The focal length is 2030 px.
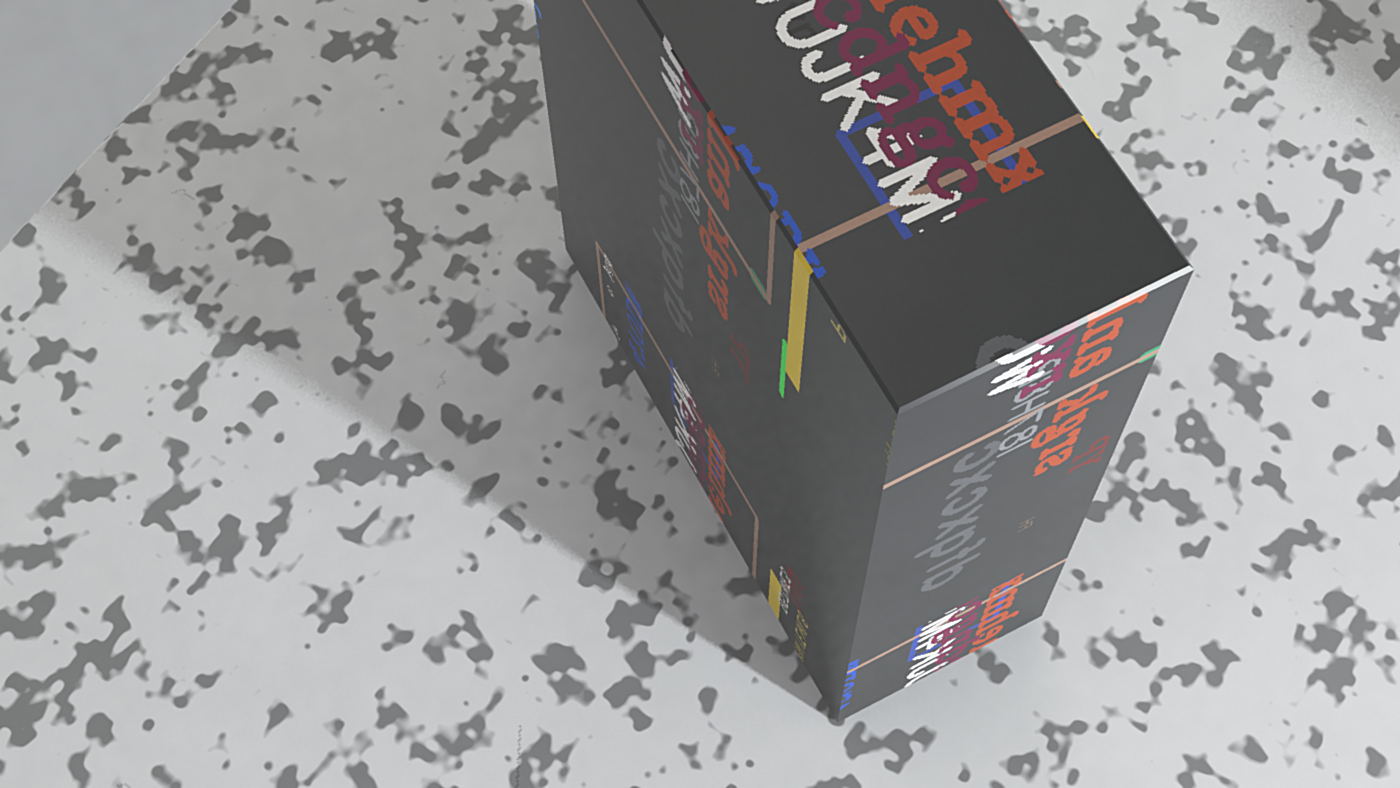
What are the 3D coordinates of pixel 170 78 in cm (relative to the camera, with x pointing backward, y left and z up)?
(-62.6, 16.3, 9.7)

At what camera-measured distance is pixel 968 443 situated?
1.299 ft

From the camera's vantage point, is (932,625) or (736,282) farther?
(932,625)

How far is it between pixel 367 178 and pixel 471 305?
55 millimetres

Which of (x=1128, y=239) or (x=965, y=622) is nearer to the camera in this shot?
(x=1128, y=239)

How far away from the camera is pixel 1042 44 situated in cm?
63.0

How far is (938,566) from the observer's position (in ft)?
1.504

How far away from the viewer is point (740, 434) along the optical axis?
1.608 ft

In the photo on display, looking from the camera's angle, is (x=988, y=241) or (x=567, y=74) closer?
(x=988, y=241)

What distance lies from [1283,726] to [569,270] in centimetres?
23.6

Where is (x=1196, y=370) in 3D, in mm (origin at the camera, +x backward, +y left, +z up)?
(-581, -142, 7)

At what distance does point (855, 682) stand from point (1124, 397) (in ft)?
0.408

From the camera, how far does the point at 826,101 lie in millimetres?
391

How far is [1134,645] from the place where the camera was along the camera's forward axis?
54.6 centimetres

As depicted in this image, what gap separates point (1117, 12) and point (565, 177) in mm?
197

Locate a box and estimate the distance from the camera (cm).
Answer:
(863, 299), 37.2 cm

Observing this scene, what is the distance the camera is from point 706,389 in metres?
0.503

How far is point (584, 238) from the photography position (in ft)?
1.850
